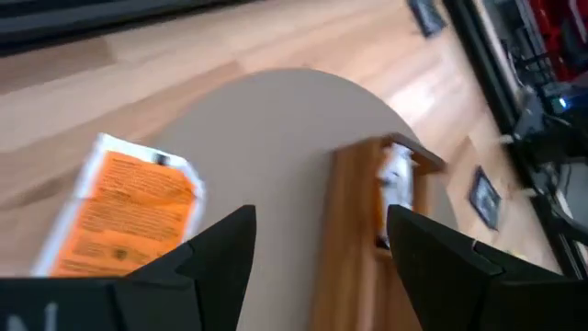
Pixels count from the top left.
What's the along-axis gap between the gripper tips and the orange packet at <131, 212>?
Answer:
1.6 in.
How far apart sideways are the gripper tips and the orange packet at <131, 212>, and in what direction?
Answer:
3.8 in to the left.
